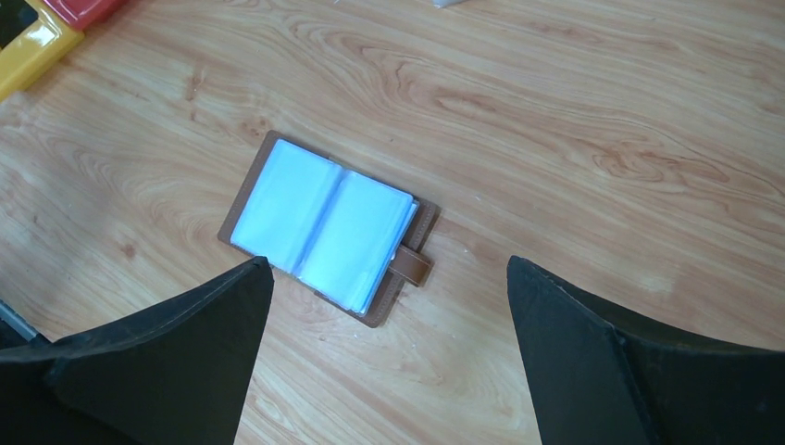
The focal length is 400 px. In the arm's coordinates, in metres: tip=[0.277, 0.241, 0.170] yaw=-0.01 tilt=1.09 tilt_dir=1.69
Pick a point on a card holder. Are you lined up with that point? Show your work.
Card holder: pixel (407, 269)
Spot straight below the gripper: (433, 283)
Offset right in the image ≈ -0.017 m
Offset up in the image ≈ 0.010 m
Image right, in the arm's axes = (cos(yaw), sin(yaw)) = (cos(-0.01), sin(-0.01)) = (1.000, -0.010)
Image up, in the arm's axes = (-sin(yaw), cos(yaw)) = (0.010, 1.000)
Move = offset right × image right + offset up × image up = -0.017 × (1.000, -0.010) + 0.010 × (0.010, 1.000) = (-0.017, 0.010) m
Goal = tip + move = (0.277, 0.241) + (-0.017, 0.010) = (0.260, 0.251) m
Length of the move = √((-0.017)² + 0.010²) = 0.01972 m
Lined up (within 0.02 m)? 0.01972 < 0.02, so yes
